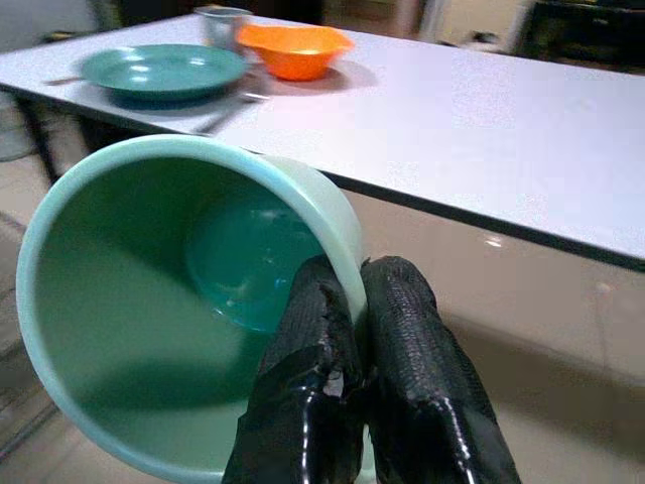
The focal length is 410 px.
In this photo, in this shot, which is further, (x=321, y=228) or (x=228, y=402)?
(x=228, y=402)

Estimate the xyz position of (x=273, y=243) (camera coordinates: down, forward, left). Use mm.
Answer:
(3, 148, 17)

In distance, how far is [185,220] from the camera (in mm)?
141

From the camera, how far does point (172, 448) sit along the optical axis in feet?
0.312

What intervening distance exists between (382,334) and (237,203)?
3.67 inches

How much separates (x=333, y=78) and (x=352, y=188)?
0.308 meters

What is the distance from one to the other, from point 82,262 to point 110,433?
39mm

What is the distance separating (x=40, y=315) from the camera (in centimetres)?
8.6

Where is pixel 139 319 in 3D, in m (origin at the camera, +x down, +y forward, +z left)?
(0.024, 0.119, 0.053)

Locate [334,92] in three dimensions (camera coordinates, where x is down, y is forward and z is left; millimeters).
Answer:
(-208, 595, -18)

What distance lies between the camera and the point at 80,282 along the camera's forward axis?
0.096 metres

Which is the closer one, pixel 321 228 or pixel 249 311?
pixel 321 228

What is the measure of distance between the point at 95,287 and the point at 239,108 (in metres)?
0.464

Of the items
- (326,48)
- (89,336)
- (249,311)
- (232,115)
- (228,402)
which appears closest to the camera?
(89,336)

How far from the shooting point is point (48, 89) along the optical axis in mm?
529

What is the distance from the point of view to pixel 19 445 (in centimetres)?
81.6

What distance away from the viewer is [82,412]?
3.46 inches

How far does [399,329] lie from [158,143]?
5.5 cm

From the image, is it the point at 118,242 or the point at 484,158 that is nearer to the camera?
the point at 118,242

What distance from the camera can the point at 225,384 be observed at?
0.128m

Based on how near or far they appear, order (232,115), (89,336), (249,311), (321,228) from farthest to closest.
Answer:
1. (232,115)
2. (249,311)
3. (89,336)
4. (321,228)

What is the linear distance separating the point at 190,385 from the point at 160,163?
0.212ft

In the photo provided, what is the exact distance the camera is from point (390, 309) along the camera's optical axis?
0.228 feet
